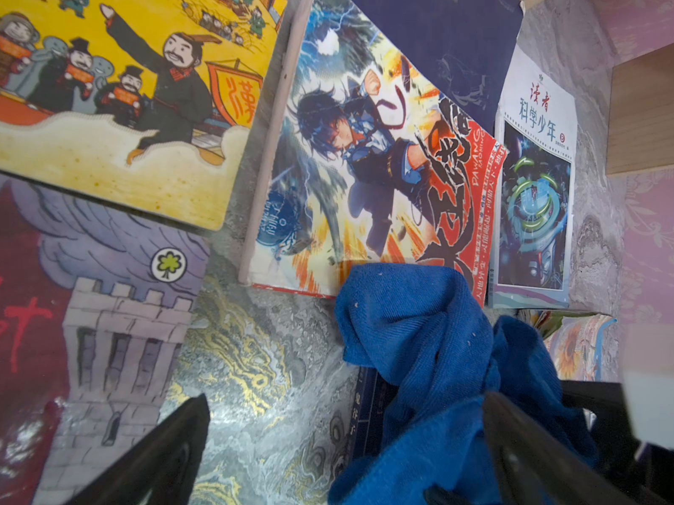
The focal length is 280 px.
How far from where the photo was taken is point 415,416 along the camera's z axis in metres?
0.163

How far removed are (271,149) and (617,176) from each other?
2.245 feet

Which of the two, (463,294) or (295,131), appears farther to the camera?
(463,294)

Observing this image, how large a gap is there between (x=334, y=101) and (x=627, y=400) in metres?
0.172

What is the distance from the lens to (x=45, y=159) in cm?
10.2

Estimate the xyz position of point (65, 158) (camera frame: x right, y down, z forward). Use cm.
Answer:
(-9.7, -3.1, 10.4)

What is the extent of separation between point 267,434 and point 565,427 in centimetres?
17.1

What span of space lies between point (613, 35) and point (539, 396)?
28.73 inches

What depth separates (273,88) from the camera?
0.518ft

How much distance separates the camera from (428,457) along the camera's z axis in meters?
0.156

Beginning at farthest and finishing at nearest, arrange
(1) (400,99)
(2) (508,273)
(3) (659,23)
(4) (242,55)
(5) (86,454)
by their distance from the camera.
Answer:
(3) (659,23) > (2) (508,273) > (1) (400,99) > (4) (242,55) > (5) (86,454)

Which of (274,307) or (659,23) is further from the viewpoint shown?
(659,23)

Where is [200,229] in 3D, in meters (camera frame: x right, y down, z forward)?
(-0.065, -0.010, 0.138)

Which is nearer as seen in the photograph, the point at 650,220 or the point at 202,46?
the point at 202,46

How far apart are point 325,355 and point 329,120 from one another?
12.8cm

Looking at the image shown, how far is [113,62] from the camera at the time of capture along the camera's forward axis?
11.2 cm

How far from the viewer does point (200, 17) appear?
5.04 inches

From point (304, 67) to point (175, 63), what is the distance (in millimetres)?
57

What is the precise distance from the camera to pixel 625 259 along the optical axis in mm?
587

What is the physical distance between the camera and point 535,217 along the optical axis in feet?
1.052

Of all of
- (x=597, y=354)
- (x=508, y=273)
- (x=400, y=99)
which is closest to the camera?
(x=400, y=99)

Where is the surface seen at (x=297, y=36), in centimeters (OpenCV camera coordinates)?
(-2.0, -10.4, 14.4)

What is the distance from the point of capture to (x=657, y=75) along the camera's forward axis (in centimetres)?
44.8
